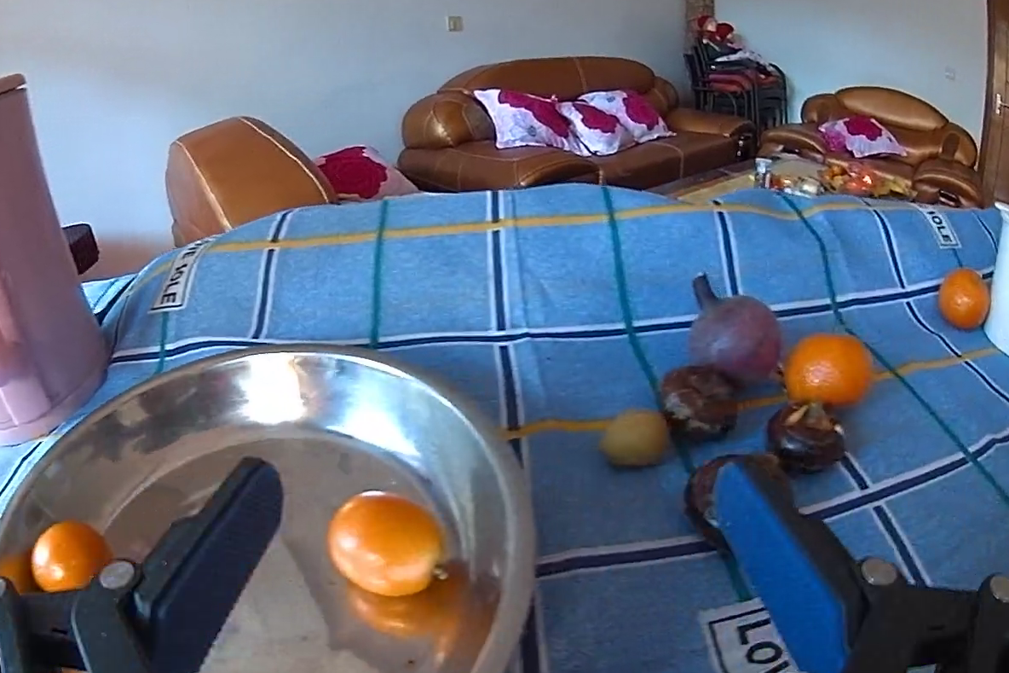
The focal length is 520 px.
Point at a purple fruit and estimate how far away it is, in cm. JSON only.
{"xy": [736, 335], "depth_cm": 23.8}
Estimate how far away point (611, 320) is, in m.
0.319
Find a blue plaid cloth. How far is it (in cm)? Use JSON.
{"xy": [547, 301], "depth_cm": 32.4}
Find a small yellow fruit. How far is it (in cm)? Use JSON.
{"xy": [637, 436], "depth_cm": 21.5}
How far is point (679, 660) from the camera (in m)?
0.134
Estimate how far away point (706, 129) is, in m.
3.043
